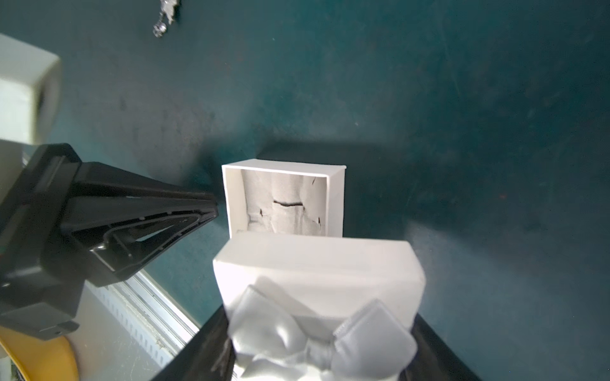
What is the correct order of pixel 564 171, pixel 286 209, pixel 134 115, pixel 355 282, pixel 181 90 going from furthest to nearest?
pixel 134 115 → pixel 181 90 → pixel 286 209 → pixel 564 171 → pixel 355 282

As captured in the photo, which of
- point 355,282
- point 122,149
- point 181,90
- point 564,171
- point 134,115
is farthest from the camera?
point 122,149

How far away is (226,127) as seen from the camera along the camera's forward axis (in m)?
0.170

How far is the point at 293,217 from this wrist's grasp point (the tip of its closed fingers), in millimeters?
66

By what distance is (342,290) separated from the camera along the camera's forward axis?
6.8 cm

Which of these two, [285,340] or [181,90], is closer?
[285,340]

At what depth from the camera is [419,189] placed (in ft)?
0.403

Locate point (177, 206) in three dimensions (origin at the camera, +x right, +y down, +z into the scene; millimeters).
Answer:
(-92, 13, 146)

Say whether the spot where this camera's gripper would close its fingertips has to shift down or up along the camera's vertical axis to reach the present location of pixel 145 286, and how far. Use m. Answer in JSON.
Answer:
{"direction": "down", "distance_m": 0.070}

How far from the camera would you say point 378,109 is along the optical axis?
0.403ft

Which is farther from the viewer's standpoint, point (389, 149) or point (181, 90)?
point (181, 90)

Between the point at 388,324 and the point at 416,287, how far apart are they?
0.014 meters

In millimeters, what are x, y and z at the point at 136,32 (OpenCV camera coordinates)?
(-153, -126, 188)

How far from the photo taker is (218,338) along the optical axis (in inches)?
2.98

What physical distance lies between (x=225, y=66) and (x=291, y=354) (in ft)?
0.558

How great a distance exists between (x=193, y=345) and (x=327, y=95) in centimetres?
12.8

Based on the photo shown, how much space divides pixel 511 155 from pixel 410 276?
0.280ft

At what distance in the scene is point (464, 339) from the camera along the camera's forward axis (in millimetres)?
130

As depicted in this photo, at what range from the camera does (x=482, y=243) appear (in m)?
0.116

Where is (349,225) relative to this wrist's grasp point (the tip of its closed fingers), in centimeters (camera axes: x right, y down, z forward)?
(2.6, -2.6, 4.9)

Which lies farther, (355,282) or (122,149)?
(122,149)

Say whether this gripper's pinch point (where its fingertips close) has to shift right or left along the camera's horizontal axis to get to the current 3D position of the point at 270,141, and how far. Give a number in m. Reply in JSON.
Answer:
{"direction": "left", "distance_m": 0.030}

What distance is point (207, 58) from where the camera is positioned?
0.163 meters

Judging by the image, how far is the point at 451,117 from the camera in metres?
0.110

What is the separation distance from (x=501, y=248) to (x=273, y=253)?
0.120 m

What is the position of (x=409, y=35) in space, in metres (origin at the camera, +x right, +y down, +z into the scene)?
(0.051, -0.072, 0.110)

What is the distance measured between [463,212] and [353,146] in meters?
0.069
